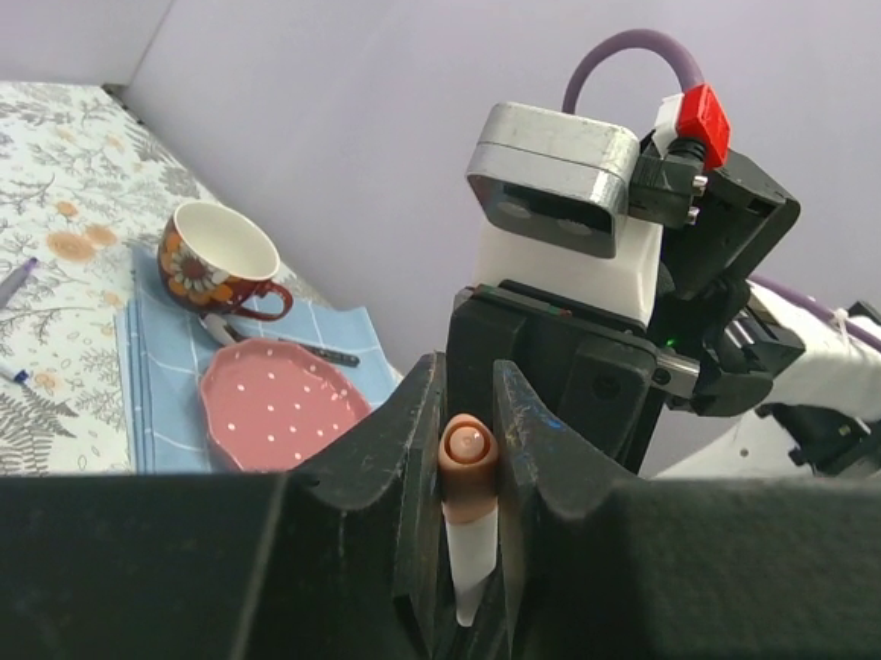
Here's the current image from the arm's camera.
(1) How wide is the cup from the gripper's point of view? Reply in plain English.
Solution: I'd say 11.3 centimeters.
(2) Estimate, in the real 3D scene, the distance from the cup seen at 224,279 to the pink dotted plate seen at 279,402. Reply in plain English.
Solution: Estimated: 13.1 centimeters.
